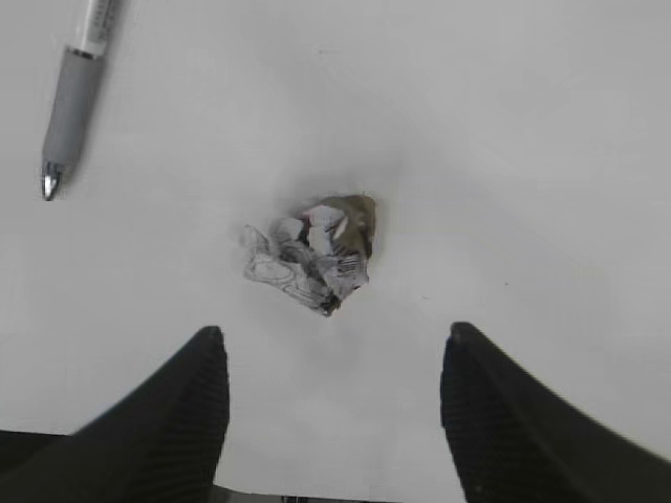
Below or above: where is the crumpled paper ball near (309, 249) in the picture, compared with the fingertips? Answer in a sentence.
In the picture, the crumpled paper ball near (309, 249) is above the fingertips.

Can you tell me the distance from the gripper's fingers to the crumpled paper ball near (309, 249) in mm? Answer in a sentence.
The distance from the fingertips to the crumpled paper ball near (309, 249) is 65 mm.

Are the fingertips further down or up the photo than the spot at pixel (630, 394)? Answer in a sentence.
In the photo, the fingertips appear further up.

